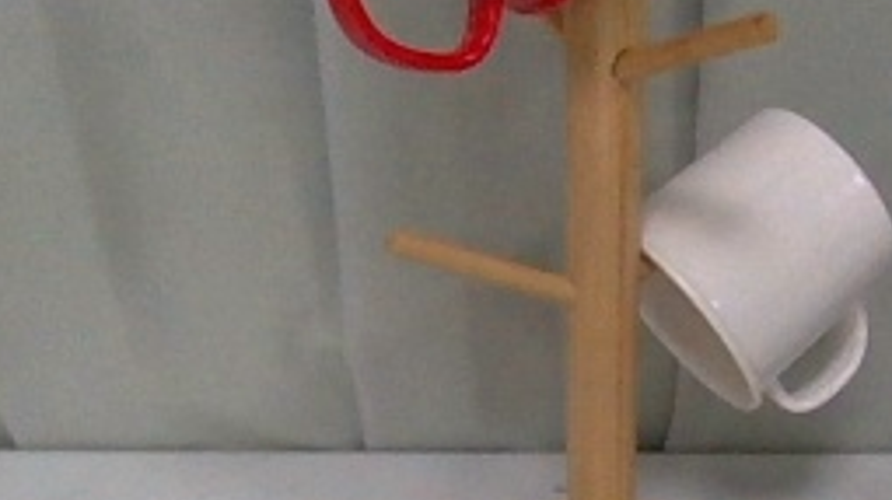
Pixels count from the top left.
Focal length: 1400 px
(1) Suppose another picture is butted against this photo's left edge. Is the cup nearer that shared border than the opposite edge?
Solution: no
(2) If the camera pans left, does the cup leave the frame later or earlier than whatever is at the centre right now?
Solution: earlier
